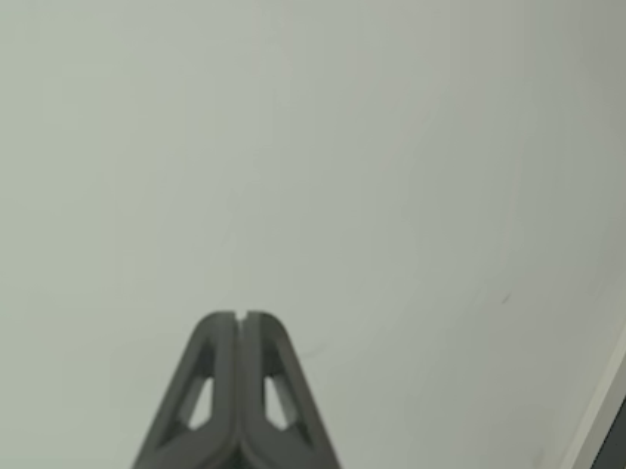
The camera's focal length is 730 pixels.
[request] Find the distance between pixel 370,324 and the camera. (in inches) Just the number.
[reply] 25.6
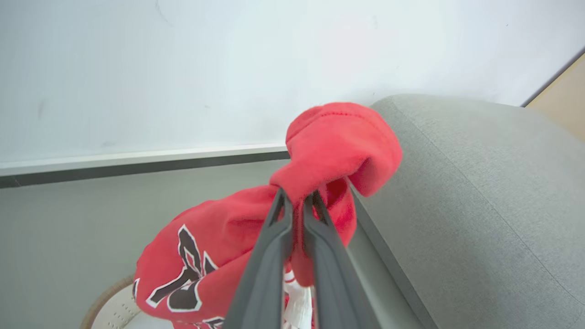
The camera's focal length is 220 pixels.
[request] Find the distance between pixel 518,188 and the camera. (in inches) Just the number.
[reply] 15.0
